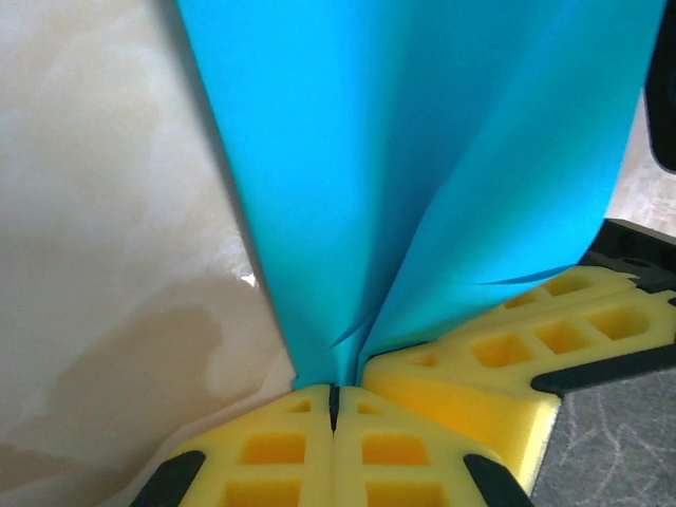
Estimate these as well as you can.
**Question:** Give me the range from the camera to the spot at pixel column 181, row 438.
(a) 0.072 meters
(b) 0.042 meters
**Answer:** (a) 0.072 meters

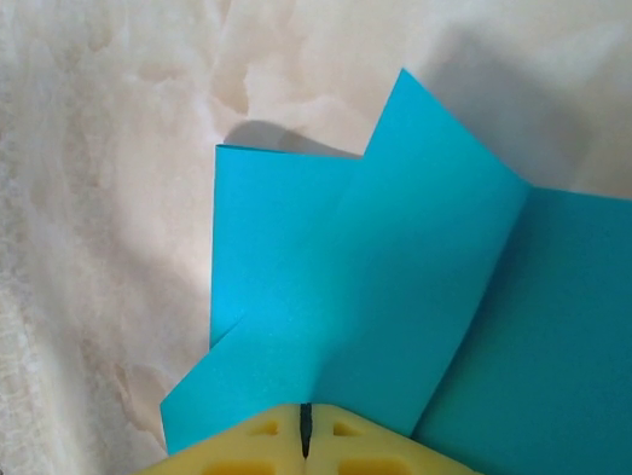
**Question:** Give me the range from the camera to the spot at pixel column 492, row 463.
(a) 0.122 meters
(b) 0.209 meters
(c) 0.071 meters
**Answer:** (c) 0.071 meters

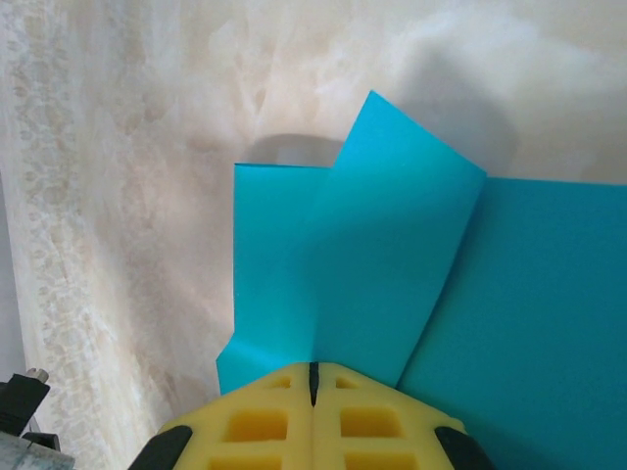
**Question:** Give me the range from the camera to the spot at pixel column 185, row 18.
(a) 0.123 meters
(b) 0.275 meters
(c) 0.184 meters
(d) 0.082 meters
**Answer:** (a) 0.123 meters

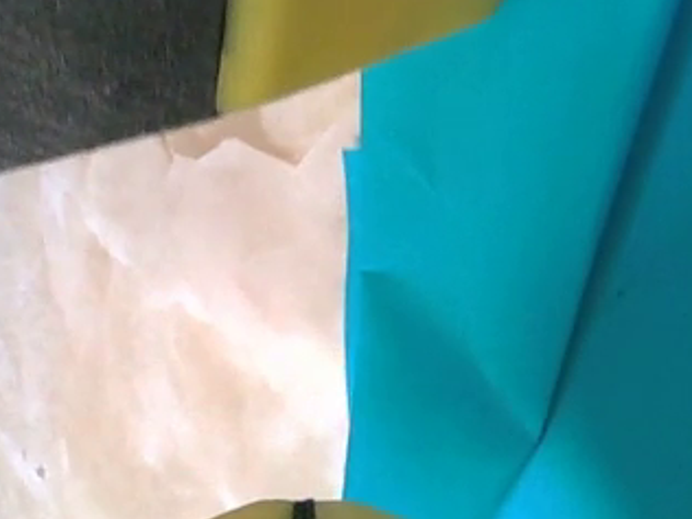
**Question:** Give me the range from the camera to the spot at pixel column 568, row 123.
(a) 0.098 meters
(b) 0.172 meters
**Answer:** (a) 0.098 meters

